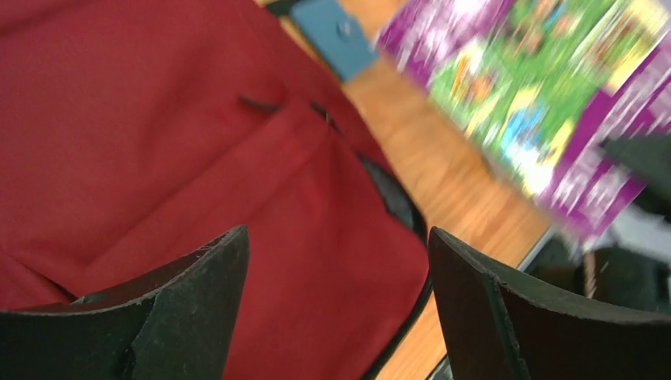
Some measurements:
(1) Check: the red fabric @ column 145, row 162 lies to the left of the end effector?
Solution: yep
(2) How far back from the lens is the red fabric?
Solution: ~25 cm
